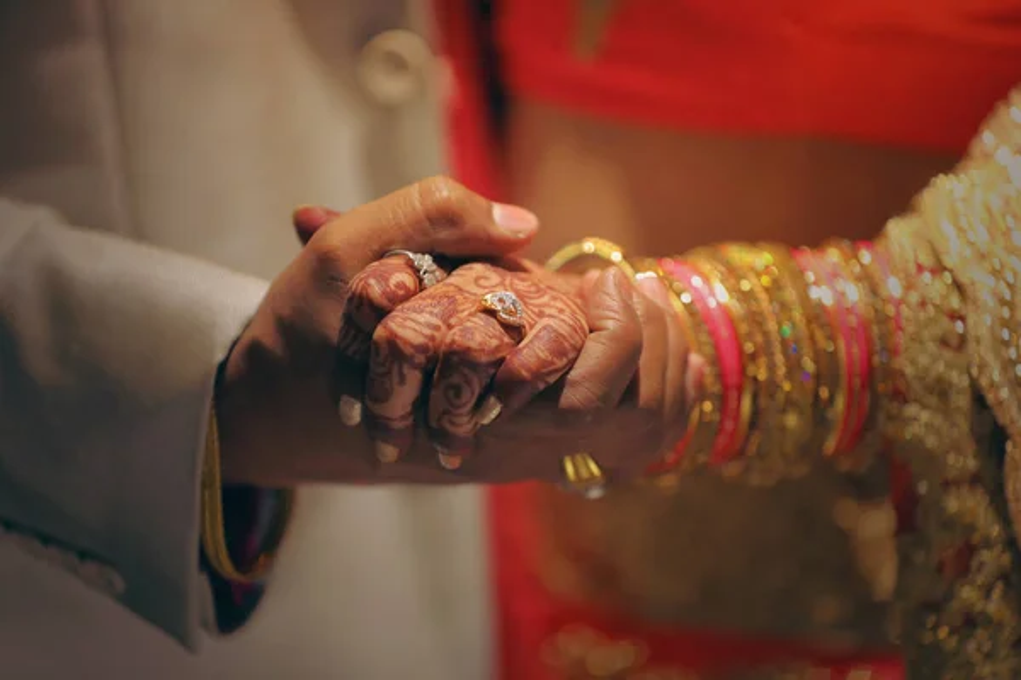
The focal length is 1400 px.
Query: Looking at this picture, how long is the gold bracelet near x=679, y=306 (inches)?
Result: 2.6 in
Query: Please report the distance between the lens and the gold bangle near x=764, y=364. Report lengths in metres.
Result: 0.397 m
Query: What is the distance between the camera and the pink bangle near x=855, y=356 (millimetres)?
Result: 398 mm
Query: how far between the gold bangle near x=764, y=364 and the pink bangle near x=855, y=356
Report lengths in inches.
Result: 1.0 in
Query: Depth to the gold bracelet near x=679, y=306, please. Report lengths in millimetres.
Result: 397 mm
